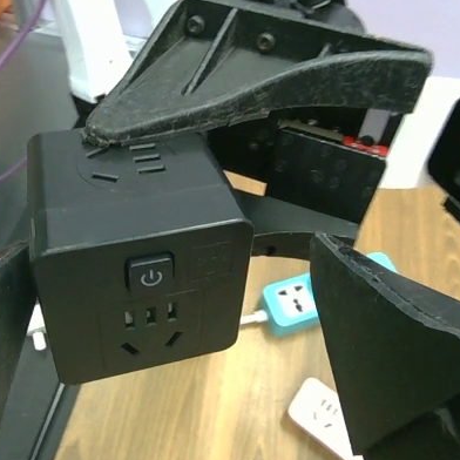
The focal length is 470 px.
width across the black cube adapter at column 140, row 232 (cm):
6
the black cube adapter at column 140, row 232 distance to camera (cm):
12
